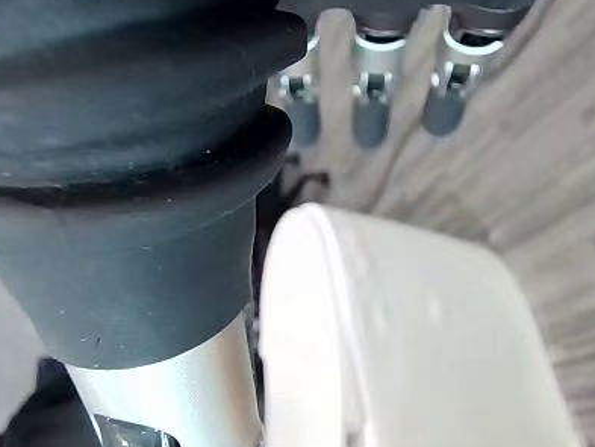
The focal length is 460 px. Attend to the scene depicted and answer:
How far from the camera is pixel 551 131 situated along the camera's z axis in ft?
2.317

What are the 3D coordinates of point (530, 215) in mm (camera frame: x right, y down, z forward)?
(407, -12, 760)

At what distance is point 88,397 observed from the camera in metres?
0.082

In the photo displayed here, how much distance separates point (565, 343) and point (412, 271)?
0.295 meters

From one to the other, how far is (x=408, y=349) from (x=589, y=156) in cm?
40.1

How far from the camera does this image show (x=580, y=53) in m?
0.646

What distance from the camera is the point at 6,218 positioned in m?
0.051

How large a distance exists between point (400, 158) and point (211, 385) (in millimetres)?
1187

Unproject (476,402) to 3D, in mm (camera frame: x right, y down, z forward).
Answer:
(237, 237, 601)

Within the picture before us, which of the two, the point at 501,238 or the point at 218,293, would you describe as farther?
the point at 501,238

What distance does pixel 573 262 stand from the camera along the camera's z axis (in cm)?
68.0

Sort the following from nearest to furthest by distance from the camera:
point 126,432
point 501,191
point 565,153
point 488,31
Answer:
point 126,432, point 488,31, point 565,153, point 501,191

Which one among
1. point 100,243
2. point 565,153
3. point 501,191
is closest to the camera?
point 100,243

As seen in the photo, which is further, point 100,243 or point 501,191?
point 501,191

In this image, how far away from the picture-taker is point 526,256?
773mm

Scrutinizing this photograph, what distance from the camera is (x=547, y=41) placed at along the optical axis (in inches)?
27.84

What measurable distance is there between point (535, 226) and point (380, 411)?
0.426 m

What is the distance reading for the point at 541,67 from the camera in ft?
2.365

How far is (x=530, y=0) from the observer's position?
0.311 feet

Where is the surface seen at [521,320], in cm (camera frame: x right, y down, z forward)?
(34.8, 15.2, 68.8)

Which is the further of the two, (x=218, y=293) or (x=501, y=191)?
(x=501, y=191)

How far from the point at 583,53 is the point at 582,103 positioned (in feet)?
0.252
